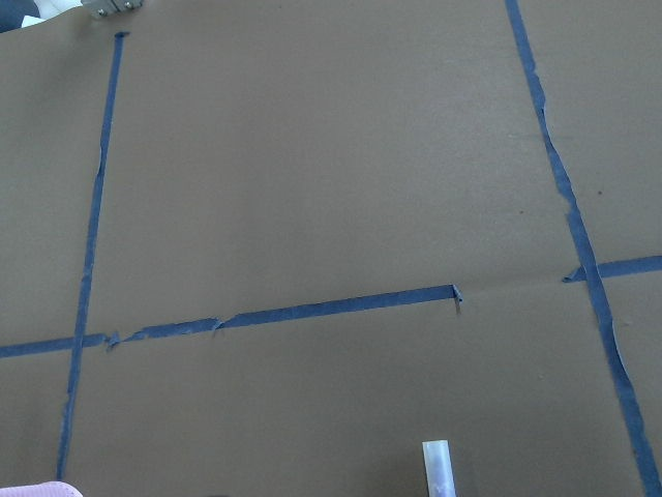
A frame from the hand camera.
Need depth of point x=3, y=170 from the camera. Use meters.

approx. 0.496 meters

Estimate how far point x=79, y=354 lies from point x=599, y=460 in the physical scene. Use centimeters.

approx. 38.5 centimeters

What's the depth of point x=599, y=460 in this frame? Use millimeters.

approx. 284 millimeters

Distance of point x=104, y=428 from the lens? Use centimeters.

approx. 36.3 centimeters

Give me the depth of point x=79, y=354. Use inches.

approx. 15.5 inches

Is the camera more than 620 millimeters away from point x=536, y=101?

no

